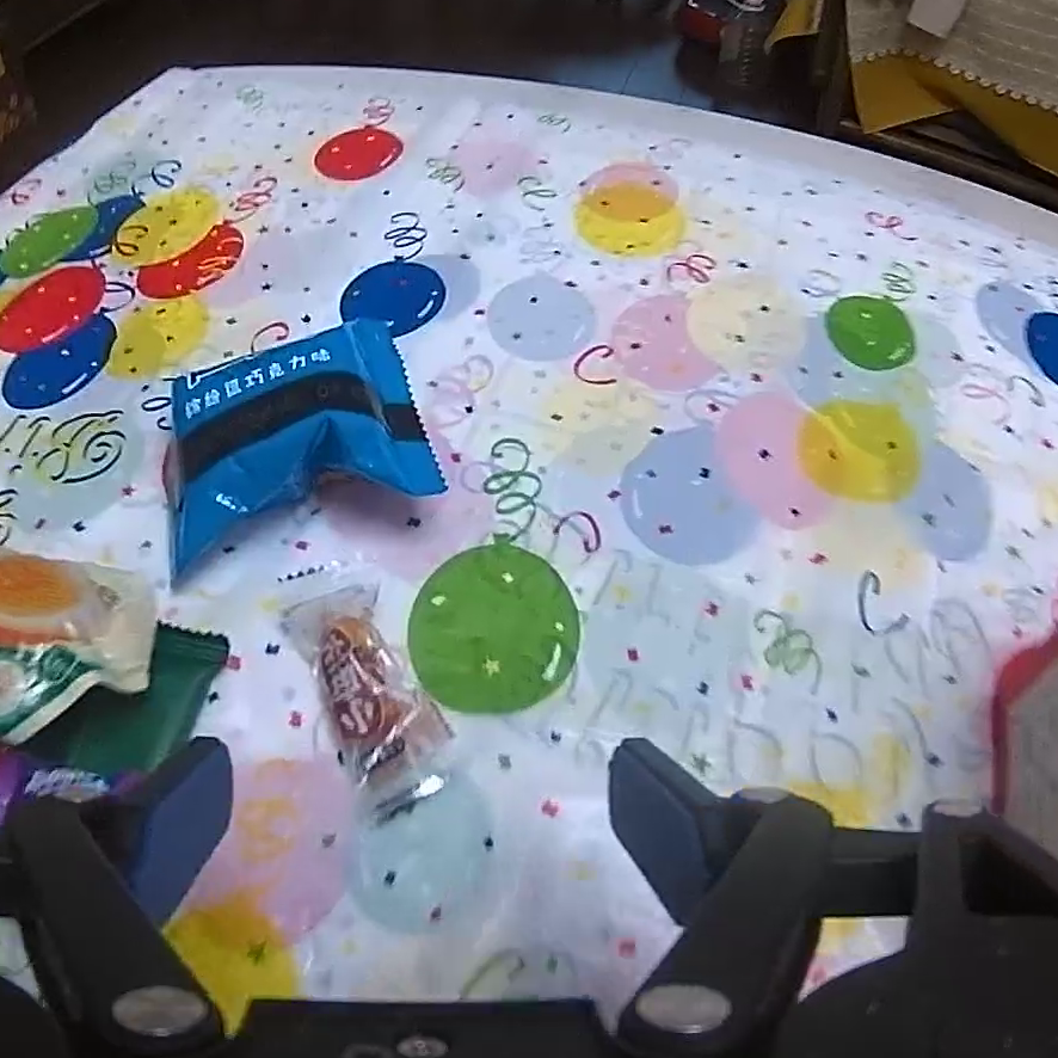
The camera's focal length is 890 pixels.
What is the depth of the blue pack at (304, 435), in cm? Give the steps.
Real size ~ 6.9 cm
Endpoints: (172, 479), (411, 400)
Size in pixels = sqrt((411 - 172)**2 + (479 - 400)**2) = 252 px
Depth = focal length * real size / size in pixels = 890 * 6.9 / 252 = 24.4 cm
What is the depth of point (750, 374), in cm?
28.2
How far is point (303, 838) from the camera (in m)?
0.200
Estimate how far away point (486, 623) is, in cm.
23.2
